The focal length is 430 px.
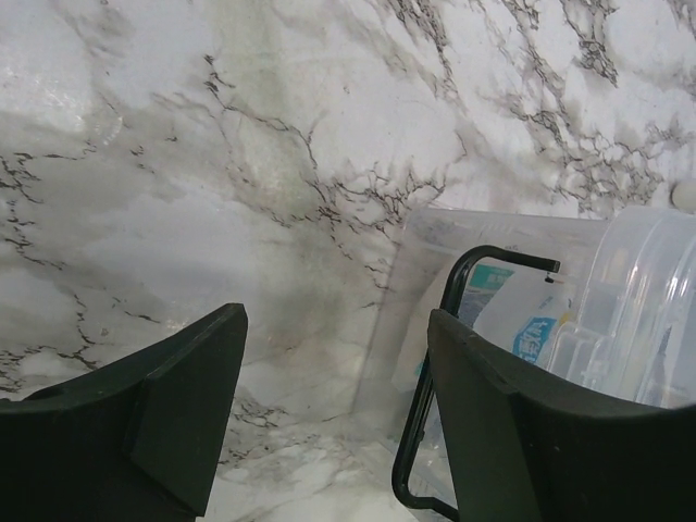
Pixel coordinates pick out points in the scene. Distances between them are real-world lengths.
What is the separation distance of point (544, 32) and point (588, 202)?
148mm

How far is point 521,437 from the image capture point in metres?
0.068

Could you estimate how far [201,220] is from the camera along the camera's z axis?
178mm

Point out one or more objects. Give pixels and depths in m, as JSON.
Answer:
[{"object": "box", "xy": [642, 294], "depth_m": 0.140}]

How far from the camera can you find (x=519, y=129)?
0.287 metres

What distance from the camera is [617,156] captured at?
0.375m

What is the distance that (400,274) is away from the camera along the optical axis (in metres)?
0.247

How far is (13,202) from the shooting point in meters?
0.141

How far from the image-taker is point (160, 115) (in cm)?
16.1

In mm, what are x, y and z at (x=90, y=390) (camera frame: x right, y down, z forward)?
(-46, 22, 74)

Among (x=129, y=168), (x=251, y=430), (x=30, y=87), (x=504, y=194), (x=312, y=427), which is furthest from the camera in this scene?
(x=504, y=194)

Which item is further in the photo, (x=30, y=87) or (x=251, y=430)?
(x=251, y=430)

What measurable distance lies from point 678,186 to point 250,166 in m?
0.482

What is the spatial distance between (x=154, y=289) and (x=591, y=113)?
343 mm

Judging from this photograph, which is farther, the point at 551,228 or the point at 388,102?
the point at 388,102

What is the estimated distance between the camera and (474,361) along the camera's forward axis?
9.5 cm

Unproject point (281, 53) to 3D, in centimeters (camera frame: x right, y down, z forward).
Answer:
(-3.0, -9.2, 18.4)

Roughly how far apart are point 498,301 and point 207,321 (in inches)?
5.24
